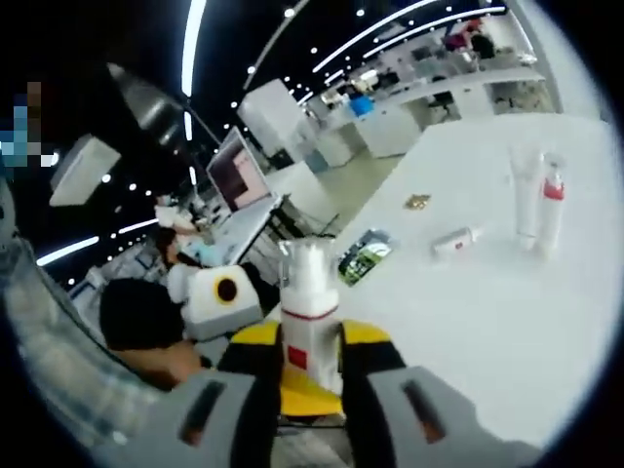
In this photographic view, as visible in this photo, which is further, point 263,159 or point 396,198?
point 263,159

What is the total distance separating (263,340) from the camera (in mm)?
84

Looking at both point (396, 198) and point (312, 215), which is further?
point (312, 215)

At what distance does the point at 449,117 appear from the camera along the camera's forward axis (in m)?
2.27

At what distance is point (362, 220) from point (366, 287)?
244 millimetres

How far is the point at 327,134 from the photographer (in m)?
3.32

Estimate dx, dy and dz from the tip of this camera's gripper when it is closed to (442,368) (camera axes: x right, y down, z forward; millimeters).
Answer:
(165, 128, 61)

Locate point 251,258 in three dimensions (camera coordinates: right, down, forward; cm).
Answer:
(-54.7, 23.6, 176.8)

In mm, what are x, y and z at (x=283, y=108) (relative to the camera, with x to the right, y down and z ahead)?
(-654, -2815, 3997)

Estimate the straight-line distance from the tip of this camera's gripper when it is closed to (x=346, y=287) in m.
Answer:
0.32

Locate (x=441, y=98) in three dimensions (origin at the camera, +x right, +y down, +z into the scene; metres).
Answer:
(1.929, -1.999, 2.100)

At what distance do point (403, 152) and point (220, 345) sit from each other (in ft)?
9.73

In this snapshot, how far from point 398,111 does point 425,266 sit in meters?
2.48

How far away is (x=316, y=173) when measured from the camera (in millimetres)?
4301

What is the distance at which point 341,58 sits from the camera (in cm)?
407.0

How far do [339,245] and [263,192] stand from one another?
0.866 feet

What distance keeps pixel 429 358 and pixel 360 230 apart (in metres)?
0.39

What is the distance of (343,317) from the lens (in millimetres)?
369

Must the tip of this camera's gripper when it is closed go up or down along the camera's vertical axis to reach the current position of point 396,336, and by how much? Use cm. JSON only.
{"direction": "down", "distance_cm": 11.1}

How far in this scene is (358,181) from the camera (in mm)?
2730

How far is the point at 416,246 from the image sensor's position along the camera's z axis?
0.39 meters

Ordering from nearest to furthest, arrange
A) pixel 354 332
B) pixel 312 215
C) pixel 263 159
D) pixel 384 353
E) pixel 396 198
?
pixel 384 353, pixel 354 332, pixel 396 198, pixel 312 215, pixel 263 159

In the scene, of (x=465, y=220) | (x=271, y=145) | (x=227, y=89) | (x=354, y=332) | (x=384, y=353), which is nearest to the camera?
(x=384, y=353)

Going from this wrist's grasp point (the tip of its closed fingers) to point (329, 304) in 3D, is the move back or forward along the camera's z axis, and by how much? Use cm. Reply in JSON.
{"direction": "back", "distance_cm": 2.7}

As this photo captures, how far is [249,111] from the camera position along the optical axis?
398.0cm

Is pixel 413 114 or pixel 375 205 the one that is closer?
pixel 375 205

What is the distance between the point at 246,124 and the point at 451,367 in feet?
17.98
